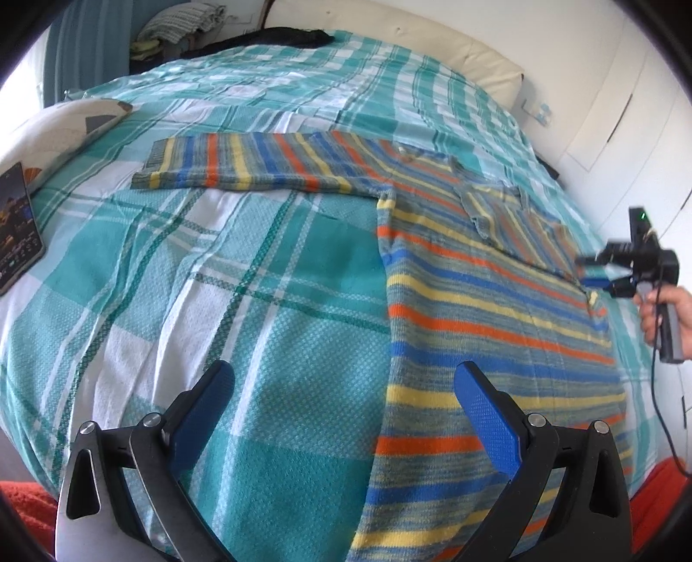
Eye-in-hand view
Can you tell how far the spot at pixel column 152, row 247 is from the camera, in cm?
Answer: About 14.4 cm from the camera.
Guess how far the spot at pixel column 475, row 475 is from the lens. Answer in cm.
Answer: Estimated at 10.7 cm.
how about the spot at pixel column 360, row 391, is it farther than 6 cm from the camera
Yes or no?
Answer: Yes
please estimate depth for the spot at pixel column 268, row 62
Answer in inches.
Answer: It's 30.1 in away.
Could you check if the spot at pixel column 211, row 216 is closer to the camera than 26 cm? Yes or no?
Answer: Yes
